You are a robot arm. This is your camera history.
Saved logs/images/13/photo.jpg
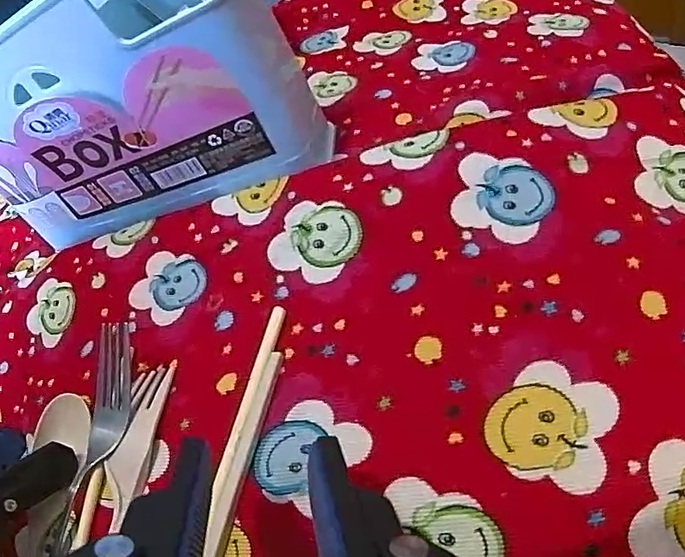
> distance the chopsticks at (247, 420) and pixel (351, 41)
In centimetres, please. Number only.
27.5
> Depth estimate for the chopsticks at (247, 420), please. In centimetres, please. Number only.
16.4
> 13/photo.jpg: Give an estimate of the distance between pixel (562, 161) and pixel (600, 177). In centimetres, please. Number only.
1.6
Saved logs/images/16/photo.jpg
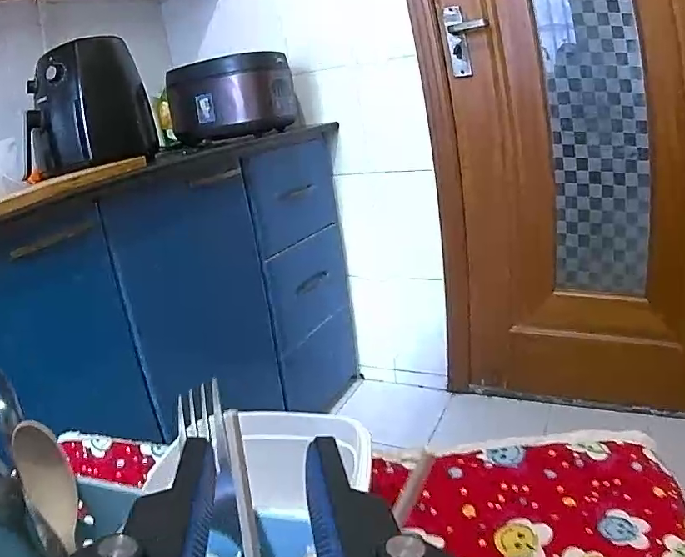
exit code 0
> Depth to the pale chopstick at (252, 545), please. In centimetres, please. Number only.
17.4
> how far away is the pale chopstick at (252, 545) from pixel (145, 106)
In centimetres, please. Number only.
102.4
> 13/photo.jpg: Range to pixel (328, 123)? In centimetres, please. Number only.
27.1
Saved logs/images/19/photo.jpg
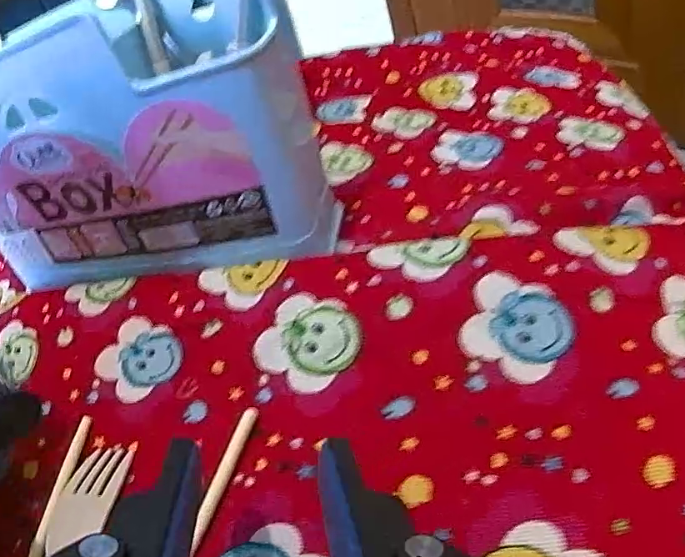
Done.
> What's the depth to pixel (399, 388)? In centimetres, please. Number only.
16.5
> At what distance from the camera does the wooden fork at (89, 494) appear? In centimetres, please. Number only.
15.0
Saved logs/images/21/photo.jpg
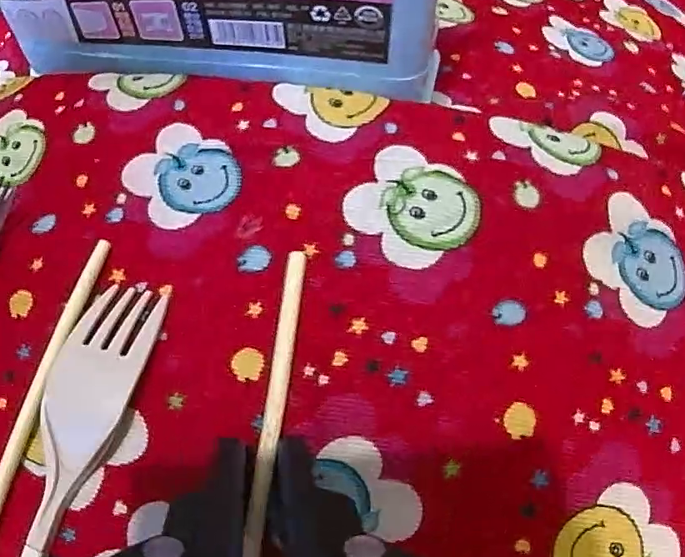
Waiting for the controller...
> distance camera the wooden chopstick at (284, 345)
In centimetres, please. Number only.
13.0
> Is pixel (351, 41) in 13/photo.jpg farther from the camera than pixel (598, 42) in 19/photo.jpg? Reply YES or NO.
NO
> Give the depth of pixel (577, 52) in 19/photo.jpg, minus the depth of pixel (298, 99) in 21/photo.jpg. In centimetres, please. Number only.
16.6
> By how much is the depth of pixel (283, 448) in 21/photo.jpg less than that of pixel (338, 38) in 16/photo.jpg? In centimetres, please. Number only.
115.5
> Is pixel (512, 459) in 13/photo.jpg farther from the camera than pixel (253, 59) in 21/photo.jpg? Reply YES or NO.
NO
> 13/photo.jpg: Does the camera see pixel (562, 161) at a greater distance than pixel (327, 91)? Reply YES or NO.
NO
